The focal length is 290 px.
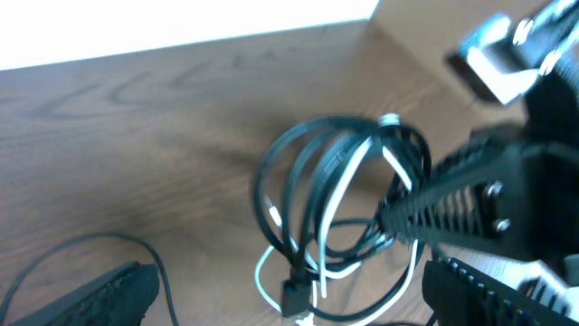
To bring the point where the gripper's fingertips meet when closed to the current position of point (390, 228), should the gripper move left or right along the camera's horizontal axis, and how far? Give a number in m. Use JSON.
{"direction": "right", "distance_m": 0.064}

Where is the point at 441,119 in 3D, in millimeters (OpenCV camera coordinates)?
(375, -110, 735)

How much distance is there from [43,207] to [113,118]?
160 millimetres

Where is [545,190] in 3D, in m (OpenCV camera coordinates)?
(0.131, 0.014, 0.150)

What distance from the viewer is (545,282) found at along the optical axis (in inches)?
20.43

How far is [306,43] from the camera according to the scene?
743mm

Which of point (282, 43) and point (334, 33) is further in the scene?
point (334, 33)

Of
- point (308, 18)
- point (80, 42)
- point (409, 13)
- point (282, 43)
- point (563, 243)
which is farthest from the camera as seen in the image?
point (409, 13)

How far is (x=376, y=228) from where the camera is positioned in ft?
0.644

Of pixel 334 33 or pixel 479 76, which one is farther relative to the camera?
pixel 334 33

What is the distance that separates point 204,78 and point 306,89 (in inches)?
8.35

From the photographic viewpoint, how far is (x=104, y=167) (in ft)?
1.316

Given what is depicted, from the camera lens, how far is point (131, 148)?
0.430 metres

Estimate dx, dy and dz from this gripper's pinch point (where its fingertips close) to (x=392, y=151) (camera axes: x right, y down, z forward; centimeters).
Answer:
(6.1, -4.1, 8.1)

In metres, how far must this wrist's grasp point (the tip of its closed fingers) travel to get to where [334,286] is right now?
0.345

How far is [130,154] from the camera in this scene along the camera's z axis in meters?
0.425

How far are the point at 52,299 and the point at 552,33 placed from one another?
460mm

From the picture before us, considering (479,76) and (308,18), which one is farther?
(308,18)

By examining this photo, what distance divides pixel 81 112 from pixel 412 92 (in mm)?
719

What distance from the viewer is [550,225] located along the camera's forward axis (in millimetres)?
149

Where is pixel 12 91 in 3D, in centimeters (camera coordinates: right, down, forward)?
(-40.8, -10.6, 42.4)

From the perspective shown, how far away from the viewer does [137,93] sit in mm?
490

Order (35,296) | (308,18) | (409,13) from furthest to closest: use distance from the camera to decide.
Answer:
1. (409,13)
2. (308,18)
3. (35,296)

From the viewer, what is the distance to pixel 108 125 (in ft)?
1.439

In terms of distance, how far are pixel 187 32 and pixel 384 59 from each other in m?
0.532

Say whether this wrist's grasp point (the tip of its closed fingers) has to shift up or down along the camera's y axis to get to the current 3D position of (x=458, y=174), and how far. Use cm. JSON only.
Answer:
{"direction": "up", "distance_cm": 2.8}

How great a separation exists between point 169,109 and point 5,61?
23.9 centimetres
